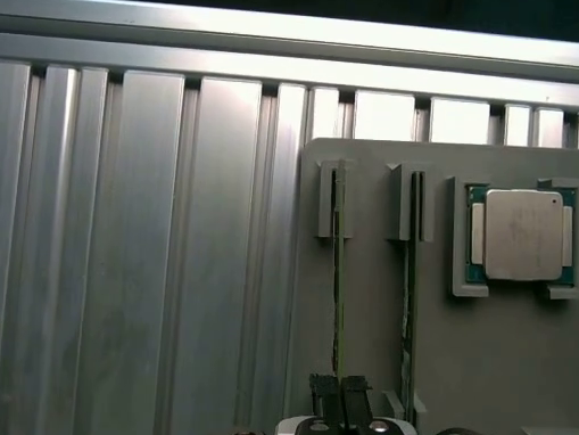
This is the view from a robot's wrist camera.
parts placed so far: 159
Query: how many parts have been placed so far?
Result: 159 parts
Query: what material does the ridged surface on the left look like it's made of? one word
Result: metal
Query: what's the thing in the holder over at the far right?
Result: a computer processor (cpu)
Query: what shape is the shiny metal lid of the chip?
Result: square with rounded corners
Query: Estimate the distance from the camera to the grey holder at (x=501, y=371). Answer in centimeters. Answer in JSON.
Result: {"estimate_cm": 21.1}
